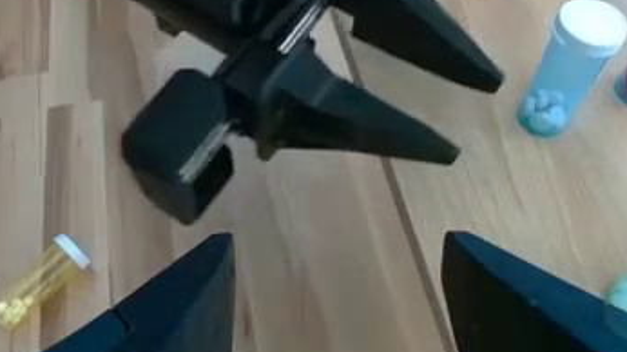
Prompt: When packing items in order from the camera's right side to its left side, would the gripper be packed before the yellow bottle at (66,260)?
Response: yes

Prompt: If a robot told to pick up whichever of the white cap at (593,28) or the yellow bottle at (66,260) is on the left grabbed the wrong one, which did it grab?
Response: the white cap

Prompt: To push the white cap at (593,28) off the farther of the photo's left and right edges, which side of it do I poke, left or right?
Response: right

